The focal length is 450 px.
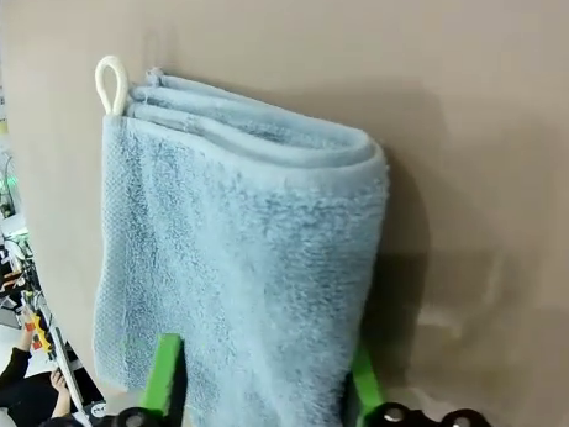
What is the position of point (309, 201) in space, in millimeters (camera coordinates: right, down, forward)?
(6, -3, 107)

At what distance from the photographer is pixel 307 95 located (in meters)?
0.142

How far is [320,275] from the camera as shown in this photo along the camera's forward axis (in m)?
0.113

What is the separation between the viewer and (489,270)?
0.356 feet

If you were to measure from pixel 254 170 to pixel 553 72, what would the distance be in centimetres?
7.8

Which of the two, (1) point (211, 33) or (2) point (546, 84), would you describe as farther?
(1) point (211, 33)

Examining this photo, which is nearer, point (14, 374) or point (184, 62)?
point (184, 62)

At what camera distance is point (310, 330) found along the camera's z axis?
117mm

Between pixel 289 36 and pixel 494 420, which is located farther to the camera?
pixel 289 36

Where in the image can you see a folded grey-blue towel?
[233,254]

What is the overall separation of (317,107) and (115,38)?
0.167 m

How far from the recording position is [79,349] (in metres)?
0.619

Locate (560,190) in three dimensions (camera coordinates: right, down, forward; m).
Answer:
(0.064, -0.006, 0.090)

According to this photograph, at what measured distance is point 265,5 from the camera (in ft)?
0.476

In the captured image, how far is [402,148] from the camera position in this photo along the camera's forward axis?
12.1cm

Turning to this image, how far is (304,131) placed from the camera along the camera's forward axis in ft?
0.434

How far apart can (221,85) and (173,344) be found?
10.3cm

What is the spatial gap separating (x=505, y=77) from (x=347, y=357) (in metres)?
0.084
